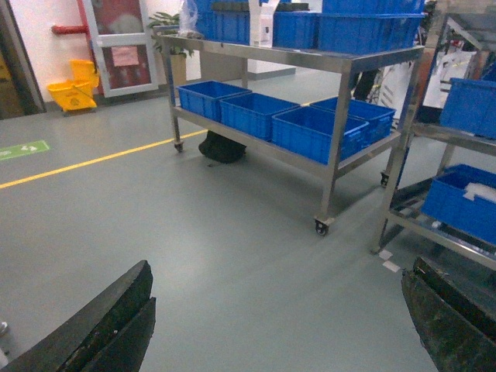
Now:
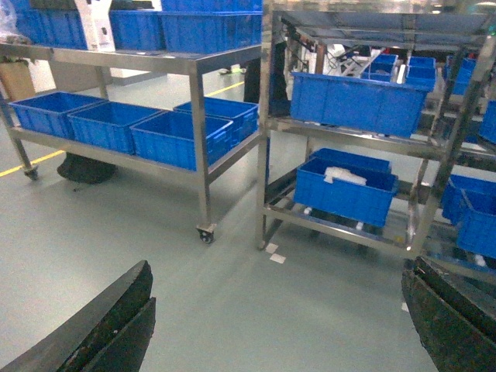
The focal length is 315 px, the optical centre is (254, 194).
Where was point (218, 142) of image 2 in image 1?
[352, 140]
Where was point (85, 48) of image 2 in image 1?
[248, 44]
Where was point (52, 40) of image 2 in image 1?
[220, 37]
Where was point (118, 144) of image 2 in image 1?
[258, 130]
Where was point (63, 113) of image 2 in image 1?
[216, 98]
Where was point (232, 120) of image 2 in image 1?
[367, 121]
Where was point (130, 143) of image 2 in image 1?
[268, 131]
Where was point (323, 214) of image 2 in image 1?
[453, 231]
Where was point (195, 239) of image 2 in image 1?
[310, 228]
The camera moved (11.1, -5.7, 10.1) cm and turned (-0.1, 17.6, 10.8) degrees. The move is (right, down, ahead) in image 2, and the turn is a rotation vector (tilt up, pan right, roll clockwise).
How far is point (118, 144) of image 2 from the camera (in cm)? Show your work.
In image 1: (258, 130)
Lens distortion: small
Corrected for the turn = (258, 130) rotated by (0.1, -17.6, -10.8) degrees = (146, 136)
Shift in x = 146 - 118 = 28 px
Pixels from centre = 146 - 254 = -108 px
Depth = (focal length · move right - pixels from centre · move ahead) / shift = (315 · 11.1 - (-108) · 10.1) / 28 = (3496.5 - (-1090.8)) / 28 = 4587.3 / 28 = 163.8 cm
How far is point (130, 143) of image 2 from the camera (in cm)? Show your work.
In image 1: (268, 131)
Lens distortion: small
Corrected for the turn = (268, 131) rotated by (0.1, -17.6, -10.8) degrees = (157, 136)
Shift in x = 157 - 130 = 27 px
Pixels from centre = 157 - 254 = -97 px
Depth = (focal length · move right - pixels from centre · move ahead) / shift = (315 · 11.1 - (-97) · 10.1) / 27 = (3496.5 - (-979.7)) / 27 = 4476.2 / 27 = 165.8 cm
